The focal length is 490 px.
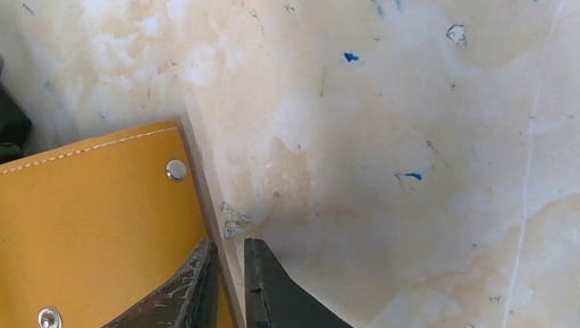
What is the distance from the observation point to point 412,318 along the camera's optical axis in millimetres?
133

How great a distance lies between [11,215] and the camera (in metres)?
0.147

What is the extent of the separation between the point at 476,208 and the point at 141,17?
0.116 meters

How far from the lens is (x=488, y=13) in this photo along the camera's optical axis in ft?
0.375

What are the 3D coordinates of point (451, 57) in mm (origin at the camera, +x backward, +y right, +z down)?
(-119, 37, -25)

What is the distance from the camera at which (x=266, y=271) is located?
0.112m

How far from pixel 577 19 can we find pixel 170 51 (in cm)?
10.9

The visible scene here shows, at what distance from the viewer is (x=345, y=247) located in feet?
0.454

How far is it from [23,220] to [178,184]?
0.051 m

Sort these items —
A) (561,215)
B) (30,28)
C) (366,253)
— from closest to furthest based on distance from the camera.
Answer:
1. (561,215)
2. (366,253)
3. (30,28)

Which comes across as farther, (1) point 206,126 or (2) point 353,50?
(1) point 206,126

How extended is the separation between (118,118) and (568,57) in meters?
0.134

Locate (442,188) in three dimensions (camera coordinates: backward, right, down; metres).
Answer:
(-0.124, 0.037, 0.006)

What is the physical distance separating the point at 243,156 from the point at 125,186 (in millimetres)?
38

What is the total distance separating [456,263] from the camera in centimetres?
12.5

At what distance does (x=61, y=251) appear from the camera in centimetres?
14.8

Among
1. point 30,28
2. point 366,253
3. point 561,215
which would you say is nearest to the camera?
point 561,215

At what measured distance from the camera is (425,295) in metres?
0.130

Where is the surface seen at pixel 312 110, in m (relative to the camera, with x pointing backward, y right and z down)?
(-0.137, 0.006, -0.015)

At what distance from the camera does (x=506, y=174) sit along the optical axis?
11.8cm

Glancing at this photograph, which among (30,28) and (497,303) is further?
(30,28)
